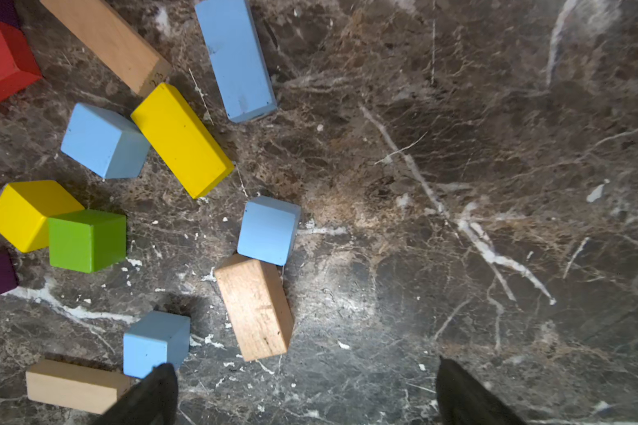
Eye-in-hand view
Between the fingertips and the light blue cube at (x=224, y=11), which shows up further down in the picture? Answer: The fingertips.
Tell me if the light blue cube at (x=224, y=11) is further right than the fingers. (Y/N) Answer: N.
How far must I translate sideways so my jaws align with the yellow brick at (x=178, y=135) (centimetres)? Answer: left: 7.9
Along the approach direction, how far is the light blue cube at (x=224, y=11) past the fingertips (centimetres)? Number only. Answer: 12.2
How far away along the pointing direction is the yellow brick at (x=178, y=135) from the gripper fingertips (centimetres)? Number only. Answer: 10.7
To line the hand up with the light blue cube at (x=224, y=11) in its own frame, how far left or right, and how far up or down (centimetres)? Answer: left: 4.7, then up: 11.6
